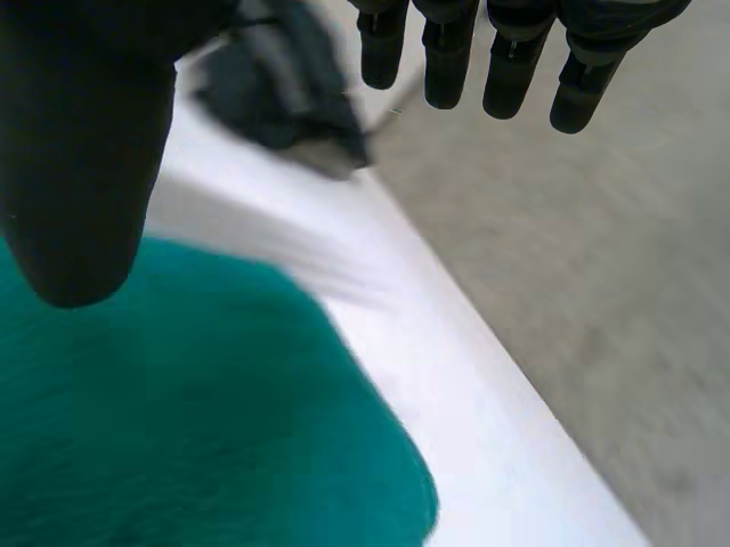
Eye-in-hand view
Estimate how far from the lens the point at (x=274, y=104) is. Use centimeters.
48.3 centimeters

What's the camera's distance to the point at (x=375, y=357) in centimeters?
35.8 centimeters

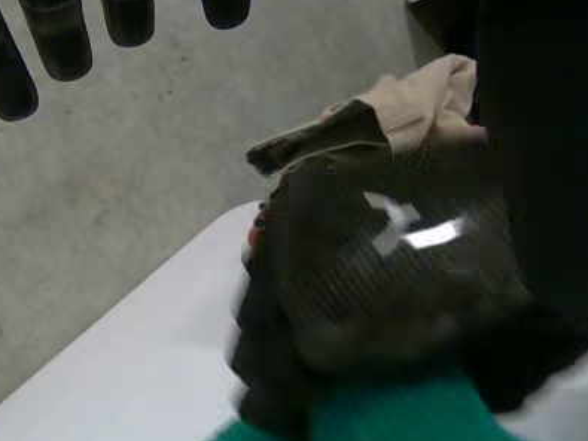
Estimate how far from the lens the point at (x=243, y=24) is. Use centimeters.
107.7 centimeters

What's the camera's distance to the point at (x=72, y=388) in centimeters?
57.4 centimeters

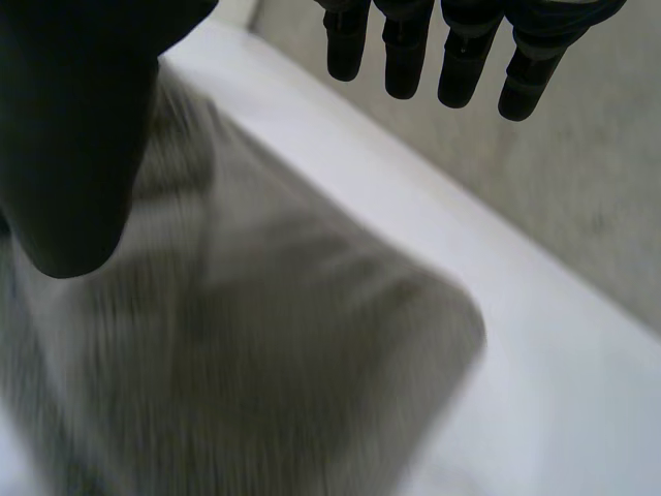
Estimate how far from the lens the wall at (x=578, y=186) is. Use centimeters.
56.8 centimeters

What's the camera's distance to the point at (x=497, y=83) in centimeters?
61.8 centimeters

